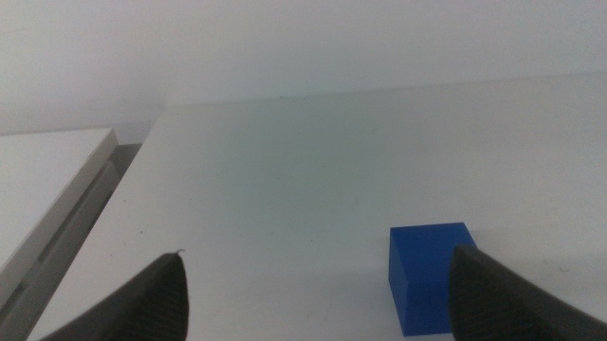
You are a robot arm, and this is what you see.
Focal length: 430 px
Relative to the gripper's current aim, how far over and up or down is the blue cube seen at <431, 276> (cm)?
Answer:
right 7.1; down 8.2
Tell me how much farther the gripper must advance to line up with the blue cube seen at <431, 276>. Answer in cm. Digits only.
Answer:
11.4
